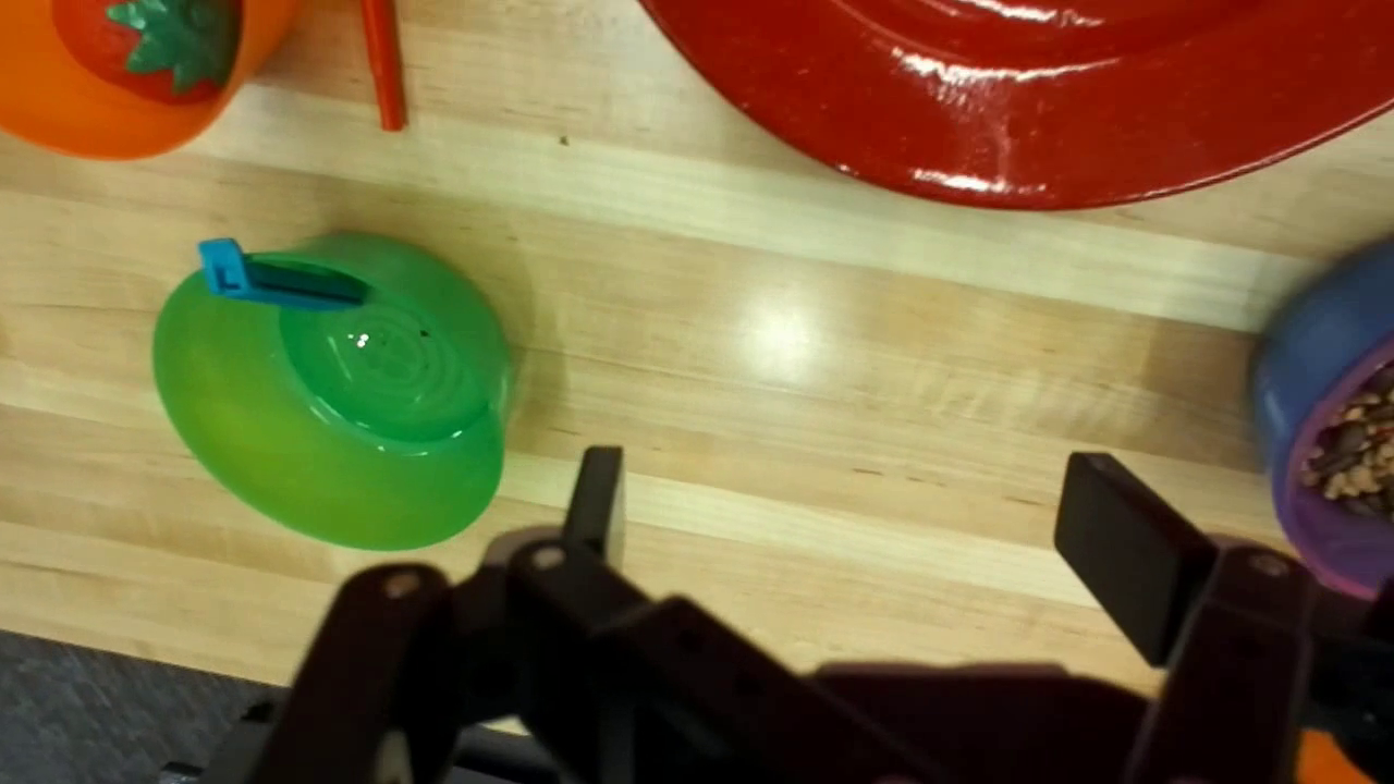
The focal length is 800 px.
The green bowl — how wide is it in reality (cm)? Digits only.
11.8
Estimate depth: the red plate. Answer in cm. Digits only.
21.7
